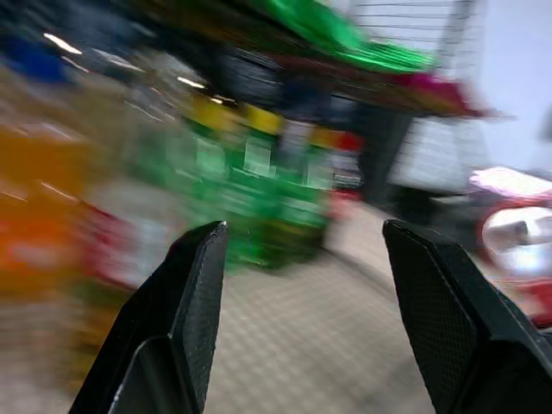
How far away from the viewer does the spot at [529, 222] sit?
The spot at [529, 222] sits about 7.3 in away.
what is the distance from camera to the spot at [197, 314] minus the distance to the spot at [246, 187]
-9.1 in.
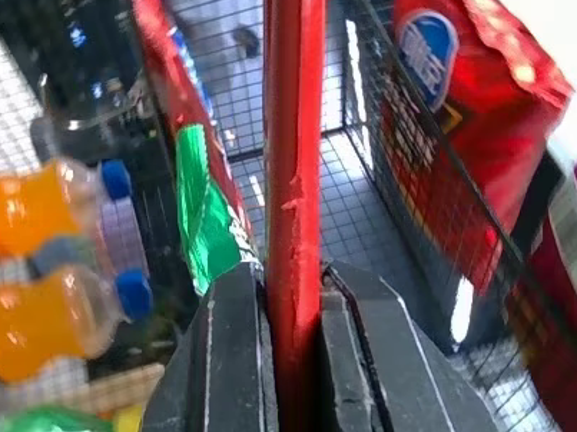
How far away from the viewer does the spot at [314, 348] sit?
The spot at [314, 348] sits about 2.9 in away.
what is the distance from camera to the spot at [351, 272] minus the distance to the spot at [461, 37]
-9.9 in.
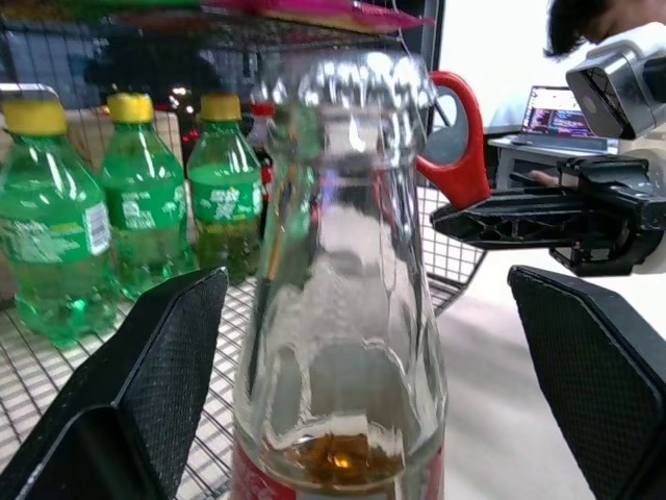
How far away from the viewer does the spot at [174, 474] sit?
The spot at [174, 474] sits about 2.7 in away.
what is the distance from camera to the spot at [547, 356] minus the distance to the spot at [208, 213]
-10.2 in.
